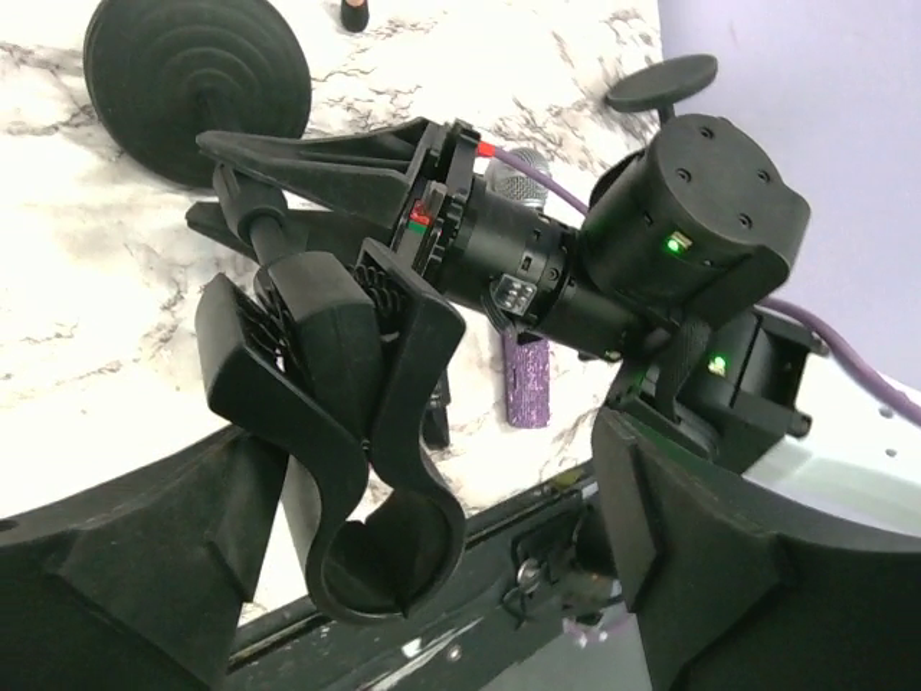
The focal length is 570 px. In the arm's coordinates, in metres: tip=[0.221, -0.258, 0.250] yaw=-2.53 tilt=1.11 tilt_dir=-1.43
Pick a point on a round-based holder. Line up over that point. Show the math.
Round-based holder: pixel (177, 68)
Spot straight below the gripper: (176, 401)
Gap right in the image: about -0.022 m
Gap up in the image: about 0.162 m
Image right, in the arm's axes = (cos(yaw), sin(yaw)) = (cos(-2.53), sin(-2.53)) = (-0.819, -0.574)
Image up, in the arm's axes = (-sin(yaw), cos(yaw)) = (0.574, -0.819)
Move = gap right * image right + gap up * image up = -0.022 * (-0.819, -0.574) + 0.162 * (0.574, -0.819) = (0.111, -0.120) m
New position = tip + move = (0.221, -0.258) + (0.111, -0.120) = (0.332, -0.378) m
Length of the move = sqrt(0.111^2 + (-0.120)^2) = 0.163 m
Lined up to begin with (within 0.02 m)? 0.163 >= 0.02, so no
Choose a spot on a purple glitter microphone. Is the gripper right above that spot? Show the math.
Purple glitter microphone: pixel (525, 356)
Spot straight below the gripper: (176, 401)
Gap right in the image: about 0.271 m
Gap up in the image: about 0.032 m
Image right, in the arm's axes = (cos(yaw), sin(yaw)) = (cos(-2.53), sin(-2.53)) = (-0.819, -0.574)
Image up, in the arm's axes = (-sin(yaw), cos(yaw)) = (0.574, -0.819)
Move = gap right * image right + gap up * image up = 0.271 * (-0.819, -0.574) + 0.032 * (0.574, -0.819) = (-0.204, -0.182) m
New position = tip + move = (0.221, -0.258) + (-0.204, -0.182) = (0.017, -0.440) m
Length of the move = sqrt((-0.204)^2 + (-0.182)^2) = 0.273 m
Lined up (within 0.02 m)? 0.273 >= 0.02, so no
